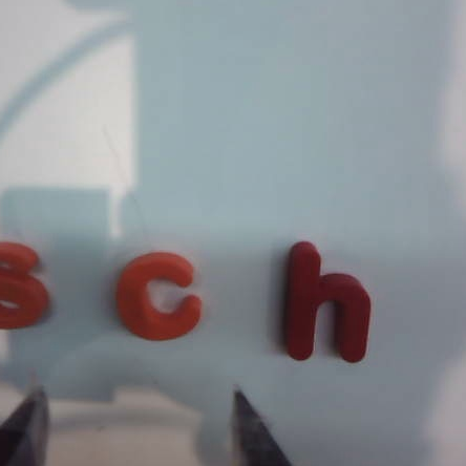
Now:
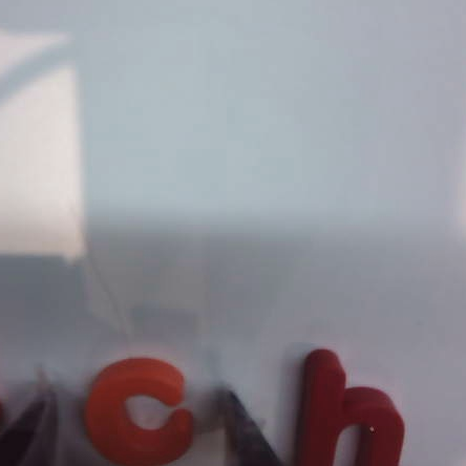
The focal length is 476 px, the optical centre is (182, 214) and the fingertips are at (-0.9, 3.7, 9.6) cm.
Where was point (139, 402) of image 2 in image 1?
[158, 285]
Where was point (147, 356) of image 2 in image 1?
[166, 251]
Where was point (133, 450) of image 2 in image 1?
[153, 325]
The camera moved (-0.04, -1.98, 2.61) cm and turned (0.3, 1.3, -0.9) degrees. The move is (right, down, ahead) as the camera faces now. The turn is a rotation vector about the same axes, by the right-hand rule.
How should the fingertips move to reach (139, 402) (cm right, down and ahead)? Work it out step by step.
In image 1: (158, 285)
Lens distortion: small
Without the rotation = (158, 285) rotated by (-0.3, -1.3, 0.9) degrees = (146, 287)
Shift in y = 287 - 402 = -115 px
Pixels from centre = 287 - 214 = 73 px
Depth = (focal length * move down - pixels from centre * move ahead) / shift = (476 * (-1.98) - 73 * 2.61) / (-115) = (-942.48 - 190.53) / (-115) = -1133.01 / (-115) = 9.9 cm
Right of the camera = (x - centre x) * depth / focal length = (139 - 182) * 9.9 / 476 = -0.9 cm
Down from the camera = (y - centre y) * depth / focal length = (402 - 214) * 9.9 / 476 = 3.9 cm
Offset = (right, down, depth) - fingertips = (-0.9, 3.9, 9.9) - (-0.9, 3.7, 9.6) = (0.0, 0.2, 0.3) cm
Between the fingers? yes
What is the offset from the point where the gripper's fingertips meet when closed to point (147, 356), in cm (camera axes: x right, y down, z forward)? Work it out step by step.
In image 1: (166, 251)
Lens distortion: small
Without the rotation = (166, 251) rotated by (-0.3, -1.3, 0.9) degrees = (155, 253)
Shift in y = 253 - 356 = -103 px
Pixels from centre = 253 - 214 = 39 px
Depth = (focal length * move down - pixels from centre * move ahead) / shift = (476 * (-1.98) - 39 * 2.61) / (-103) = (-942.48 - 101.79) / (-103) = -1044.27 / (-103) = 10.1 cm
Right of the camera = (x - centre x) * depth / focal length = (147 - 182) * 10.1 / 476 = -0.7 cm
Down from the camera = (y - centre y) * depth / focal length = (356 - 214) * 10.1 / 476 = 3.0 cm
Offset = (right, down, depth) - fingertips = (-0.7, 3.0, 10.1) - (-0.9, 3.7, 9.6) = (0.2, -0.7, 0.5) cm
Between the fingers? maybe
